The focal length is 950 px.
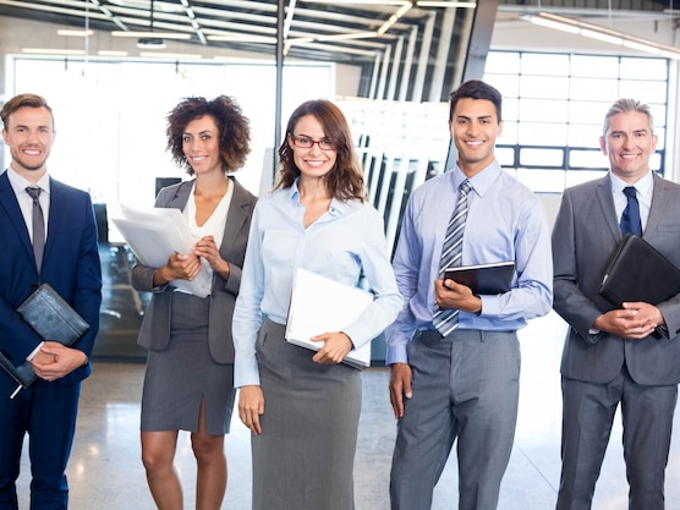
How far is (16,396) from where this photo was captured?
3.24m

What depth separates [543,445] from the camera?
5466 mm

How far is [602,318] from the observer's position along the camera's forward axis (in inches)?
126

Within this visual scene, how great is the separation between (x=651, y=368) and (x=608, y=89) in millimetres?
15645

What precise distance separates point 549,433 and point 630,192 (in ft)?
9.10

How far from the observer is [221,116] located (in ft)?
11.6

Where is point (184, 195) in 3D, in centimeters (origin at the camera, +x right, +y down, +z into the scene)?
(-58, -22, 356)

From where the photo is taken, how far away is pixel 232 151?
139 inches

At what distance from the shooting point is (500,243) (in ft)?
9.63

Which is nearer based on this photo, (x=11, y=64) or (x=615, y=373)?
(x=615, y=373)

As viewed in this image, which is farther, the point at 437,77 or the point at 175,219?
the point at 437,77

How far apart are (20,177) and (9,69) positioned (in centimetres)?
402

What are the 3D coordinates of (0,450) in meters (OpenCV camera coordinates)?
(-1.15, 0.67, 3.22)

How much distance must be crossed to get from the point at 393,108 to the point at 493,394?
4.31m

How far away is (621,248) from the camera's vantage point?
10.2ft

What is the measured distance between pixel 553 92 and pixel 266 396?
1616 cm

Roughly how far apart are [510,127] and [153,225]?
15.5 m

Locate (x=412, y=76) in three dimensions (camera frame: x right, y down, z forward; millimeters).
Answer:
(527, -1293, 6897)

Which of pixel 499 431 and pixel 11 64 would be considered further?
pixel 11 64

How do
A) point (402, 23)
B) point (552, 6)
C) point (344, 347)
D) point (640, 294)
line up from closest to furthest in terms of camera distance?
point (344, 347), point (640, 294), point (402, 23), point (552, 6)

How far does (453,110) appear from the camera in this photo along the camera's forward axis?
299 centimetres

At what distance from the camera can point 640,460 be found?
3.31 meters

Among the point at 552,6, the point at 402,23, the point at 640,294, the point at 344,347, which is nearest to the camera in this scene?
the point at 344,347
